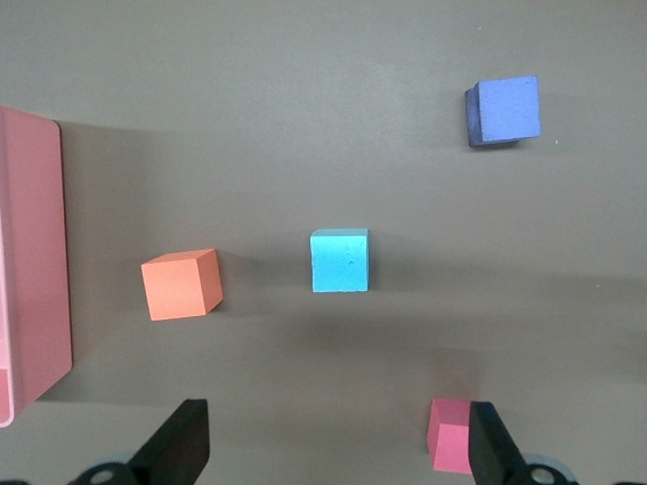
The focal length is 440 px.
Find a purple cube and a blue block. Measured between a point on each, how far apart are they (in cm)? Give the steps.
Purple cube: pixel (503, 111), depth ≈ 43.8 cm
Blue block: pixel (340, 259), depth ≈ 45.9 cm
Gap in the image plane ≈ 22.0 cm
Depth gap = 45.9 − 43.8 = 2.1 cm
Total distance = √(gap in the image plane² + depth gap²) = √(22.0² + 2.1²) = 22.1 cm
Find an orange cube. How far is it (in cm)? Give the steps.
Position in the image: (179, 285)
Opposite edges: (145, 289), (220, 280)
Size in pixels = √((220 − 145)² + (289 − 280)²) = 76 px
Physical size ≈ 8.0 cm
Depth = focal length × physical size ÷ size in pixels = 440 × 8.0 ÷ 76 = 46.3 cm
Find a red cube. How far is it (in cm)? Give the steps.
Position in the image: (451, 434)
Opposite edges: (449, 398), (449, 471)
Size in pixels = 471 − 398 = 73 px
Physical size ≈ 8.1 cm
Depth = focal length × physical size ÷ size in pixels = 440 × 8.1 ÷ 73 = 48.8 cm
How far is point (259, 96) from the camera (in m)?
0.490
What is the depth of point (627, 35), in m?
0.480
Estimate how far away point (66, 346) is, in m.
0.526
